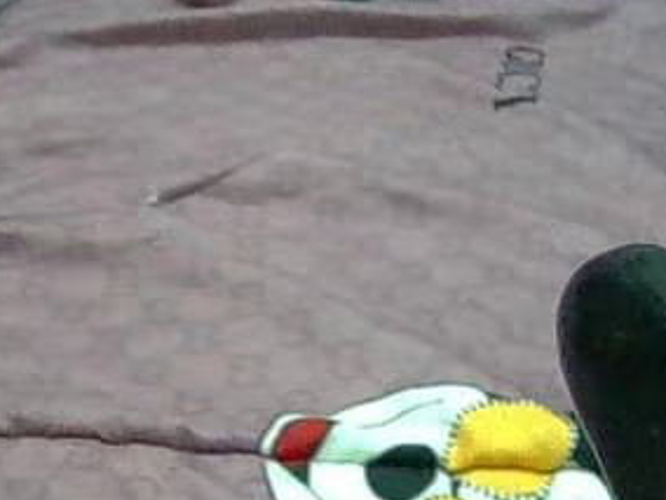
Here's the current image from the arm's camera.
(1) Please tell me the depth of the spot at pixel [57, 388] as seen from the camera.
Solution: ~30.1 centimetres
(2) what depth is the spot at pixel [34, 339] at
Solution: ~32.2 centimetres
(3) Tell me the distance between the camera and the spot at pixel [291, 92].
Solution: ~49.4 centimetres
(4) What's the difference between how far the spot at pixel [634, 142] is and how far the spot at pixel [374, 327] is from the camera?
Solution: ~14.3 centimetres
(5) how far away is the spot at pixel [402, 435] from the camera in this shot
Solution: ~29.0 centimetres
